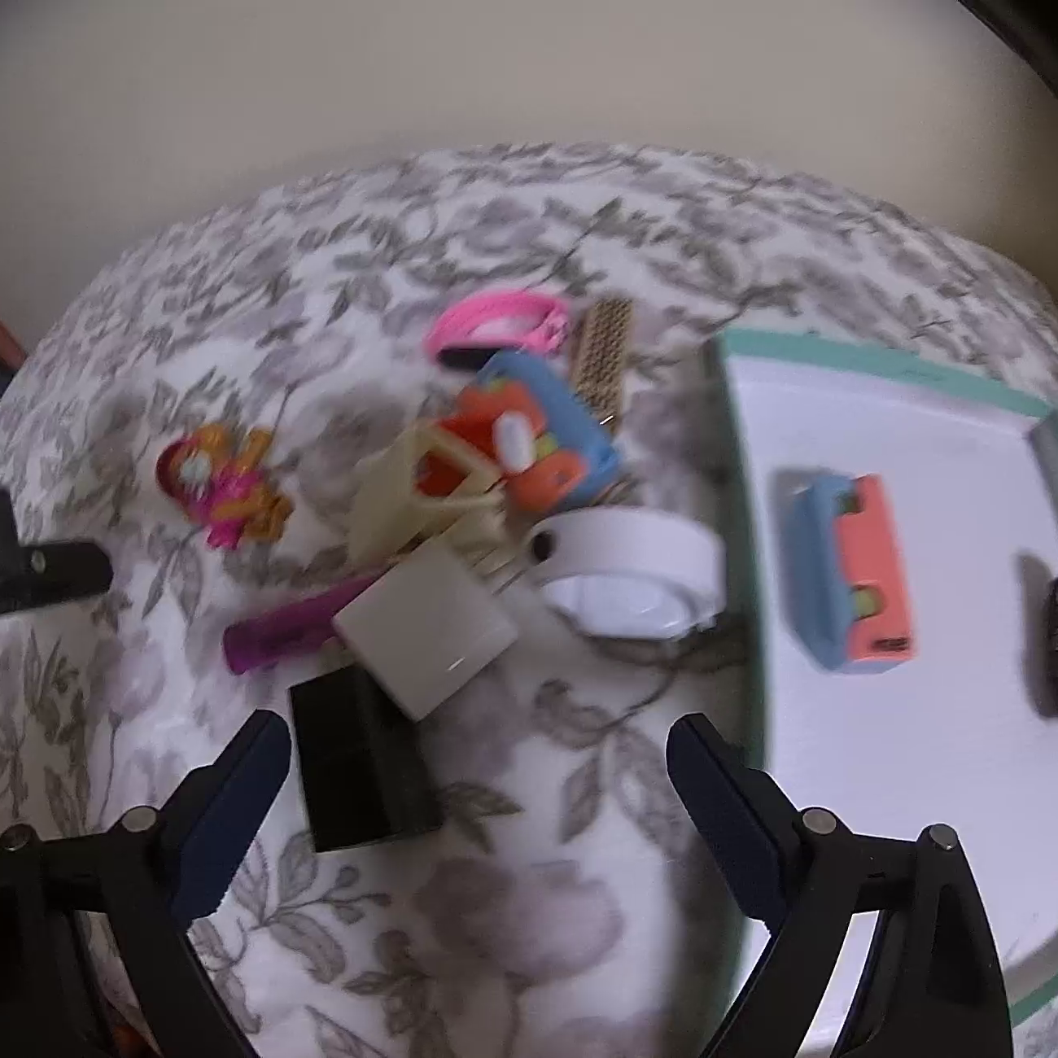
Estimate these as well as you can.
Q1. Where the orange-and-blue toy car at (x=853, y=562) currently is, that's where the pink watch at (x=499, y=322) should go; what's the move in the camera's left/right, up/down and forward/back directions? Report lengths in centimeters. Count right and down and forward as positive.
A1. [+11.1, +12.3, -10.2]

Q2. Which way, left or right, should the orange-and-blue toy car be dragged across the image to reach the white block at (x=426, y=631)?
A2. left

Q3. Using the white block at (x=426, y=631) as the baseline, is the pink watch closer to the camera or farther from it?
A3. farther

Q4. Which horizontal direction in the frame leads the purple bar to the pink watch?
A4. right

